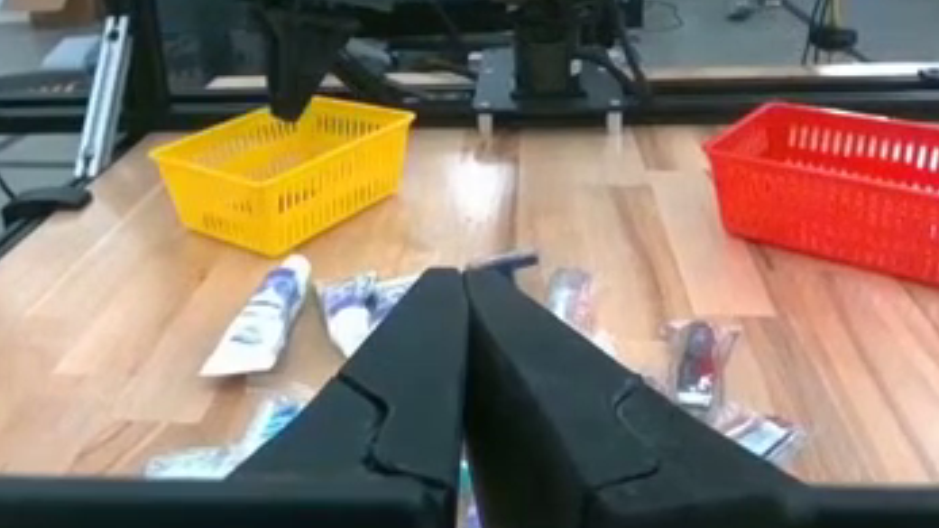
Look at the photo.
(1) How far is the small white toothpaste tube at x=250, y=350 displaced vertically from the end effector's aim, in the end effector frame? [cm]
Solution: Estimate: 18.1 cm down.
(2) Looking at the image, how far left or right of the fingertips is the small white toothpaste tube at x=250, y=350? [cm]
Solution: Looks like 8.0 cm to the left.
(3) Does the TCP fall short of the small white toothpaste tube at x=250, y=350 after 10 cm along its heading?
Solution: Yes
